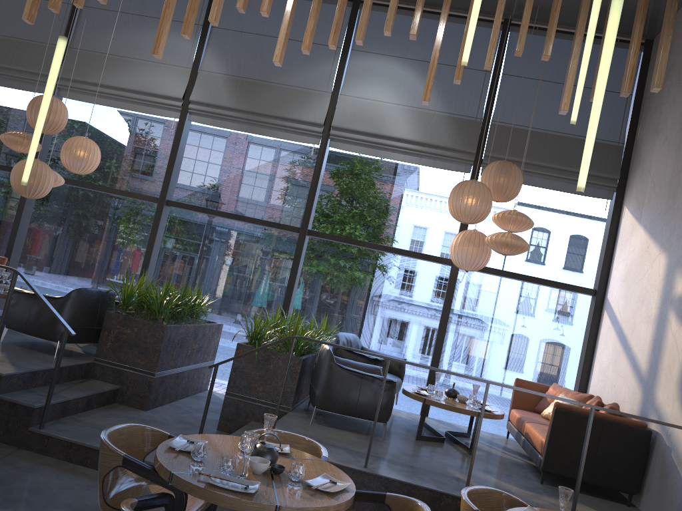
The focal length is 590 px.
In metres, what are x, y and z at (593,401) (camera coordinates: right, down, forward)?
(2.51, 1.46, 5.89)

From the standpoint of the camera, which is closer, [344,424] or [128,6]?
[344,424]

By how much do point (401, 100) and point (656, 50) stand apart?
3.24 metres

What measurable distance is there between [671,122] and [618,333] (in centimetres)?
237

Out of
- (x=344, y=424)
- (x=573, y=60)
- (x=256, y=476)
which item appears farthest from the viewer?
(x=344, y=424)

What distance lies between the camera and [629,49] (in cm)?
498

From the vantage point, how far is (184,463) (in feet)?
9.84

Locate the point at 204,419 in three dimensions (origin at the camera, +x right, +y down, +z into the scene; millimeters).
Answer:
(-1079, 1300, 4677)

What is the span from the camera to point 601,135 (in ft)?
24.9

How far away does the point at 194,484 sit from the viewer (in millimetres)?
2742

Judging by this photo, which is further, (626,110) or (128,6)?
(128,6)

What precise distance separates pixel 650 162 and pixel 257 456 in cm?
578

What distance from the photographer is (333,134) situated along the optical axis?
8021 millimetres

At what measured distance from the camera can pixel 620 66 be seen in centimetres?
767

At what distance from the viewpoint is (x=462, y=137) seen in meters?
7.79

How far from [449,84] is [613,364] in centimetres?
407

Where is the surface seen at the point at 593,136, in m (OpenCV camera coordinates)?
(1.22, -0.58, 2.86)

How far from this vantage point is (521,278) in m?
7.57

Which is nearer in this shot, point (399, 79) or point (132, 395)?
point (132, 395)

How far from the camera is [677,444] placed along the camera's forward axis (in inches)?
185

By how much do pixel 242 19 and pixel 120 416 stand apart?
566 centimetres

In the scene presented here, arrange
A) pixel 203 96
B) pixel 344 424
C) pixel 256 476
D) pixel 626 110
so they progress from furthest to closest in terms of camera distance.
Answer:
pixel 203 96
pixel 626 110
pixel 344 424
pixel 256 476

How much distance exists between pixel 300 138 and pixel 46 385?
443cm
